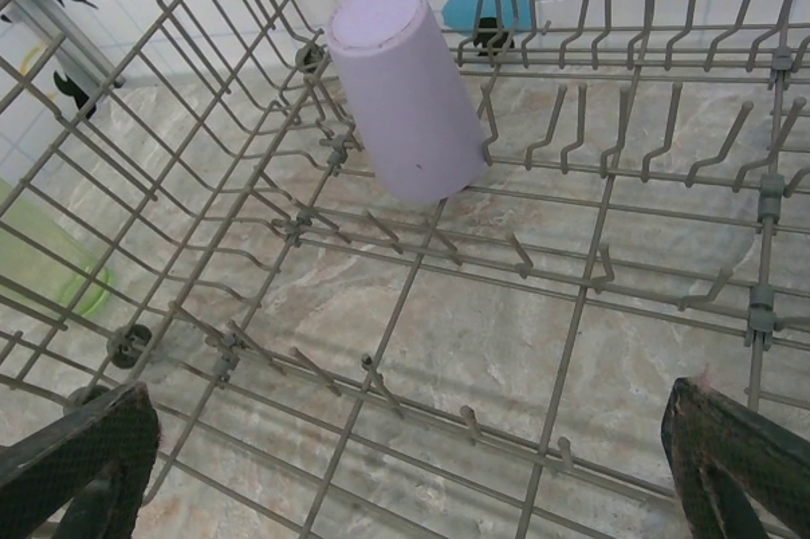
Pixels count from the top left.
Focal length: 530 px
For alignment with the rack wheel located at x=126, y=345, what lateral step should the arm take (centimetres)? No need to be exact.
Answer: 21 cm to the left
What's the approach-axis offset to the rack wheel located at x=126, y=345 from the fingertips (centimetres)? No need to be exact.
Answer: 25 cm
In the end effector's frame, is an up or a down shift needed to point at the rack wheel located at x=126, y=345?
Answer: Down
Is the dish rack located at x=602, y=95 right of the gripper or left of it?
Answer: Right
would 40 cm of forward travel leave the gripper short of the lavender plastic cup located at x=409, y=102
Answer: No
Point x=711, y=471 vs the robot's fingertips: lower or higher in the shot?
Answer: Lower
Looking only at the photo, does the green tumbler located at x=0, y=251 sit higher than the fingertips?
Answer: Yes
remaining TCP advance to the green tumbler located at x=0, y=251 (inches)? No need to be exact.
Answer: 11 in
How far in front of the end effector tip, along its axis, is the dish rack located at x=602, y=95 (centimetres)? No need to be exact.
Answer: 37 cm
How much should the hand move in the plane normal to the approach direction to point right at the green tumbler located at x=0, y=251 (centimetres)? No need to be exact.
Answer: 31 cm to the left, 12 cm down
